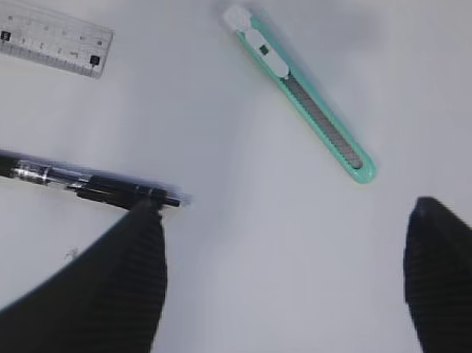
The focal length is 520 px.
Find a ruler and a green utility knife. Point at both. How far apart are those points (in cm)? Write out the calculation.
Ruler: at (6, 25), depth ≈ 30.1 cm
Green utility knife: at (254, 35), depth ≈ 29.5 cm
Gap across the image ≈ 14.3 cm
Depth gap = 30.1 - 29.5 = 0.6 cm
Straight-line distance = sqrt(gap across the image^2 + depth gap^2) = sqrt(14.3^2 + 0.6^2) = 14.3 cm
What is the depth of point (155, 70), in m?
0.306
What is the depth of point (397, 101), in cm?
30.9
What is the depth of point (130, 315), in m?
0.095
